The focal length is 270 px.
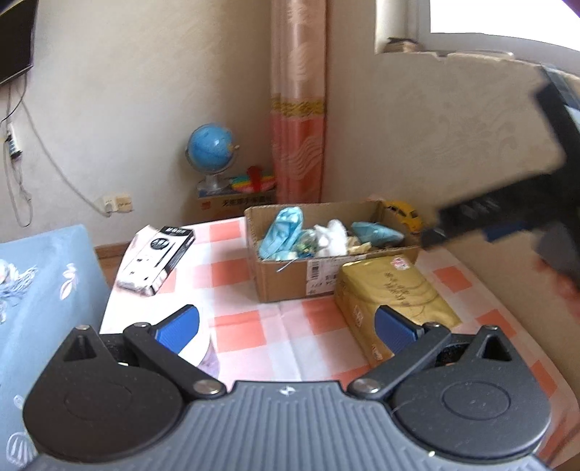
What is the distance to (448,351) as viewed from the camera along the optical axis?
8.0 cm

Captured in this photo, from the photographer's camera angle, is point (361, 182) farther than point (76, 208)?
No

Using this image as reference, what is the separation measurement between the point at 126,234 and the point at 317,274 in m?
1.302

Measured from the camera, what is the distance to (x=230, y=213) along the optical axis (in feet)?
3.679

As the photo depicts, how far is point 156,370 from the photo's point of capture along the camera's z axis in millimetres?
69

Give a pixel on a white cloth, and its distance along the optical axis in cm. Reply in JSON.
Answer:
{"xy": [332, 236], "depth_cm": 33.2}

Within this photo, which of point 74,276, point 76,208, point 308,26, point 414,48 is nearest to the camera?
point 414,48

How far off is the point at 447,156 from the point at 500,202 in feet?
1.161

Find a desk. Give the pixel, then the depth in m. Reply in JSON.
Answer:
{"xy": [319, 326], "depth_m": 0.309}

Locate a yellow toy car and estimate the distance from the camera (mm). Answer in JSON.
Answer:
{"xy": [406, 214], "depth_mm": 487}

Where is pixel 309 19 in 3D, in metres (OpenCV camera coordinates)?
(0.073, -0.725, 0.645)

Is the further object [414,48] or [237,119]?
[237,119]

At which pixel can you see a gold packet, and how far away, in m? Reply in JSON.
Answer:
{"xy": [392, 294], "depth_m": 0.267}

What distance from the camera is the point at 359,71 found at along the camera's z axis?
613mm

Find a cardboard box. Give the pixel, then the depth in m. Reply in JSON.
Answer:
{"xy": [290, 279], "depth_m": 0.322}

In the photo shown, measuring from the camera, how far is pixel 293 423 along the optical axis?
0.048 m

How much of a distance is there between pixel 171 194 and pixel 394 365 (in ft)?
4.418

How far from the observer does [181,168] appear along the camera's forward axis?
1.191 m

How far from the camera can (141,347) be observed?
0.074m

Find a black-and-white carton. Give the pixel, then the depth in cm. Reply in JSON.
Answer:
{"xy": [156, 257], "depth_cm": 38.8}

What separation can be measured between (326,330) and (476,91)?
43.7 centimetres

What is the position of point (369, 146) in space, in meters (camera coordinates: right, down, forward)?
(0.220, -0.254, 0.656)

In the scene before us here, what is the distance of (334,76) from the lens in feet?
2.453
